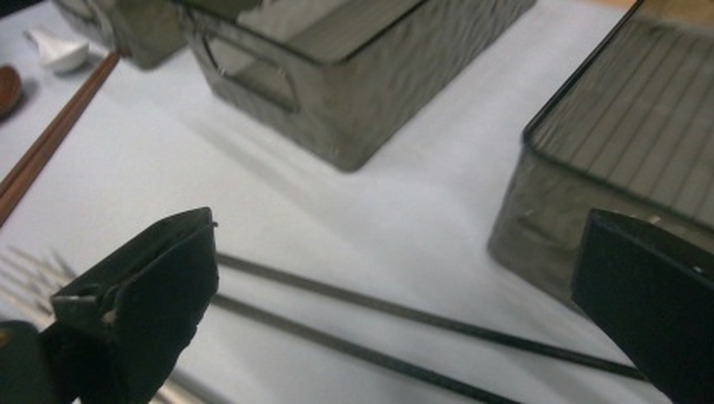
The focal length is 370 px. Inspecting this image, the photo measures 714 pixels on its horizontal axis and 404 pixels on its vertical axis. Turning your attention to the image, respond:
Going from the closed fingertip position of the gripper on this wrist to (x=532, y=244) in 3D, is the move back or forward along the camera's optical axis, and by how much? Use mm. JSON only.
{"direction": "forward", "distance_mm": 37}

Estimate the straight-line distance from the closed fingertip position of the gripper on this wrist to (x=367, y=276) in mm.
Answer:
77

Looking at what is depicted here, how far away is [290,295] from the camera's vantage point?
0.180m

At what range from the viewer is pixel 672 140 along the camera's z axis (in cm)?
21.1

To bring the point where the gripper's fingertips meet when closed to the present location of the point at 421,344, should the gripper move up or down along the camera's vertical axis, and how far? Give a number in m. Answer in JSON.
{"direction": "down", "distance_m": 0.056}

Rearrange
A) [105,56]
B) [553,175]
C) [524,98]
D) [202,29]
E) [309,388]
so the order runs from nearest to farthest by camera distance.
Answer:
[553,175] < [309,388] < [202,29] < [524,98] < [105,56]

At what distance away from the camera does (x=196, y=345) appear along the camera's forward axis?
170 millimetres

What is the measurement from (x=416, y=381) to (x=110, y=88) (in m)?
0.323

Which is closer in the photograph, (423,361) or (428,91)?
(423,361)

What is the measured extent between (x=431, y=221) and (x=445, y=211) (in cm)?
1.0

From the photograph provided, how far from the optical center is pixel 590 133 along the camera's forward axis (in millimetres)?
219

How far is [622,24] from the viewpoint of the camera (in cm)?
15.7

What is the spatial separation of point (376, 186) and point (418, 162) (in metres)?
0.031

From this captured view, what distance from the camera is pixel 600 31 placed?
28.7cm

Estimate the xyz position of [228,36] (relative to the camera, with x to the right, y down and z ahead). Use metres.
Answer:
(-0.071, -0.092, 0.203)

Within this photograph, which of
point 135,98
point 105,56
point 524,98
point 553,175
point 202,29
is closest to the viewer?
point 553,175

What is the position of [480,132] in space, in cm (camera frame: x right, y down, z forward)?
(8.0, -4.4, 23.5)

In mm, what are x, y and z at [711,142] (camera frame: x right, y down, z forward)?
(203, -34, 208)

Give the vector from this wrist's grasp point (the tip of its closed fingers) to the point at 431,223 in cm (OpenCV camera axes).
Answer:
(3.2, 0.5, 8.5)

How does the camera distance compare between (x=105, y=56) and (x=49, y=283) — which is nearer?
(x=49, y=283)

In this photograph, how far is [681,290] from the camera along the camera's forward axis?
0.062 meters

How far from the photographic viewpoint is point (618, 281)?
0.074 meters

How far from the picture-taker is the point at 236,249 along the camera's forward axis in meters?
0.199

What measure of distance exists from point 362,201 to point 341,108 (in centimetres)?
5.5

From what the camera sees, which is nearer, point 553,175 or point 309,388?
point 553,175

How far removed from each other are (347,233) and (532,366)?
0.344ft

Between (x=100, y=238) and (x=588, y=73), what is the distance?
26.5 cm
